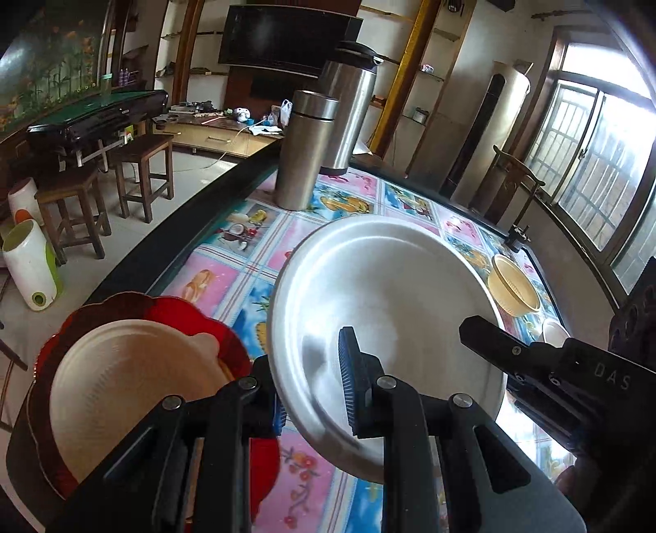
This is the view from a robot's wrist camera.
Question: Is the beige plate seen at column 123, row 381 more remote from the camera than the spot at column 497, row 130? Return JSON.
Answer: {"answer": false}

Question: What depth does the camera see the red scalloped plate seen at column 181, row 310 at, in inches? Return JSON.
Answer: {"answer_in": 7.0}

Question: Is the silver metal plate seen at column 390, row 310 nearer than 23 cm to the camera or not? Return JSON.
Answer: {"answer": true}

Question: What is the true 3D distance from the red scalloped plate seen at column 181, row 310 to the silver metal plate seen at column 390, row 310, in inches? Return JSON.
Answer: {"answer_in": 6.1}

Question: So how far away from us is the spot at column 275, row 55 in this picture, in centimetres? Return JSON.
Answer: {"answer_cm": 160.4}

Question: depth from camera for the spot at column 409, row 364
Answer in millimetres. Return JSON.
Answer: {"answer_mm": 149}

